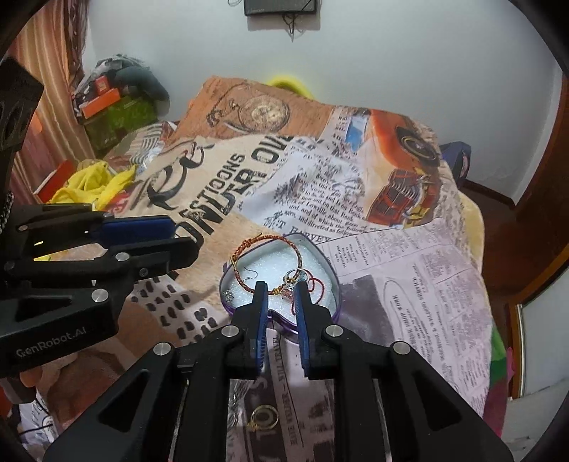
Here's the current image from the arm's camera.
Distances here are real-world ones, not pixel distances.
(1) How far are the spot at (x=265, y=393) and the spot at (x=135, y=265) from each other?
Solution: 13.1 centimeters
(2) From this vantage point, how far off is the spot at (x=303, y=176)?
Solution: 28.4 centimeters
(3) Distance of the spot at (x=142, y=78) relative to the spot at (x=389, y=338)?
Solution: 177.4 centimeters
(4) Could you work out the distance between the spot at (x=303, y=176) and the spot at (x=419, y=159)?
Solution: 38.5 centimeters
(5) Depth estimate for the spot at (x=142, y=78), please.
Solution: 100.4 centimeters
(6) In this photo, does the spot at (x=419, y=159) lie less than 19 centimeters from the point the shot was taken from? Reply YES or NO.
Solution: NO
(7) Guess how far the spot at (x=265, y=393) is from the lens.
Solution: 13.6 centimeters
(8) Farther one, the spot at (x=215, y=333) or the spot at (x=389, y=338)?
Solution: the spot at (x=389, y=338)
